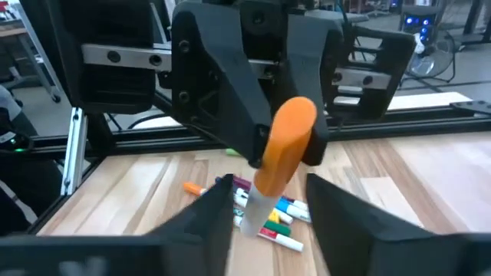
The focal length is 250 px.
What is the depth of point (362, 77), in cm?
14.6
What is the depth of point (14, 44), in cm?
317.6
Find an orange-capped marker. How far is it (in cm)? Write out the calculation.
Position in the image: (295, 115)
Endpoints: (262, 161), (294, 172)
Size in pixels = √((294 − 262)² + (172 − 161)²) = 34 px
Real size ≈ 1.0 cm
Depth = focal length × real size / size in pixels = 250 × 1.0 / 34 = 7.4 cm
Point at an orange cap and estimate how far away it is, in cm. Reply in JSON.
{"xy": [193, 188], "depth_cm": 36.9}
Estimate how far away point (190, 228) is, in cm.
6.1
